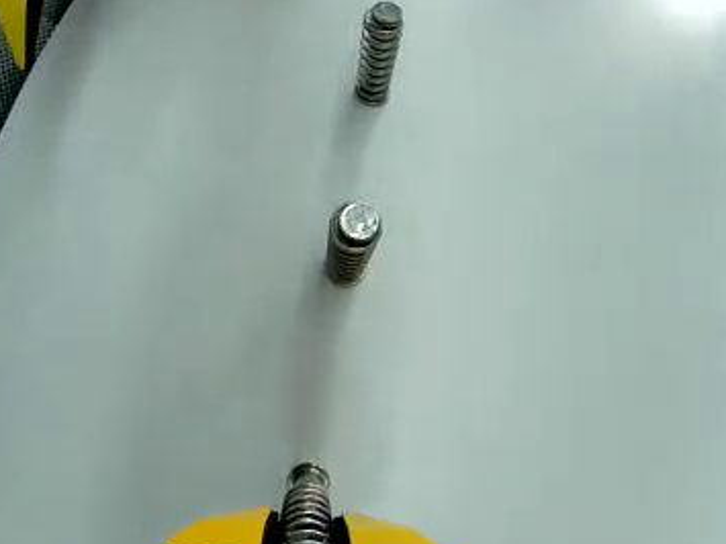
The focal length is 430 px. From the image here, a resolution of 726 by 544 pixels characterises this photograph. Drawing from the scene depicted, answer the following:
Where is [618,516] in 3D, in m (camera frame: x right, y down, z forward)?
(0.140, 0.121, 0.171)

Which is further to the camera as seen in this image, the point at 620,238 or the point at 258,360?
the point at 620,238

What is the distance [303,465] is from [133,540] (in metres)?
0.09

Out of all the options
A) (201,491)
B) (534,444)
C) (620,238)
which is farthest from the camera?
(620,238)

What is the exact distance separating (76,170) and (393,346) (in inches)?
6.83

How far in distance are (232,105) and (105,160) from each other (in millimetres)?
68

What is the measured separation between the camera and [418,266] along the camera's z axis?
18.4 centimetres

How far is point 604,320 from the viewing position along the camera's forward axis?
0.19 meters

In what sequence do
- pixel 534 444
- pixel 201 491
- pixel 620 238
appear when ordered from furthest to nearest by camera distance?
pixel 620 238 > pixel 534 444 > pixel 201 491

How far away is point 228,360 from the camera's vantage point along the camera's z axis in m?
0.17

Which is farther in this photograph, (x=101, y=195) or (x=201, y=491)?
(x=101, y=195)

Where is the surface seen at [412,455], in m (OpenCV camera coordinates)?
(0.022, 0.075, 0.168)

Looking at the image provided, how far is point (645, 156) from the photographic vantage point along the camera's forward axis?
21.6 centimetres

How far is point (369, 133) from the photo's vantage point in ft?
0.64

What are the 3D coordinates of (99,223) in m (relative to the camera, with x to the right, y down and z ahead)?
(-0.120, -0.024, 0.173)

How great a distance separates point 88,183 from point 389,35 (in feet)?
0.50

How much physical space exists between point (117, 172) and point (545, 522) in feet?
0.86

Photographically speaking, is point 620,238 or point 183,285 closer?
point 183,285

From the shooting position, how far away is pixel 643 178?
0.21 m

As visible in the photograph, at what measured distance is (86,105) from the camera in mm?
185

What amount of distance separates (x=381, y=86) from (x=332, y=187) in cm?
5.2

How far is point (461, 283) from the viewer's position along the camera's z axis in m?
0.18

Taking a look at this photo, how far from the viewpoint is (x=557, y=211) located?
0.20 meters
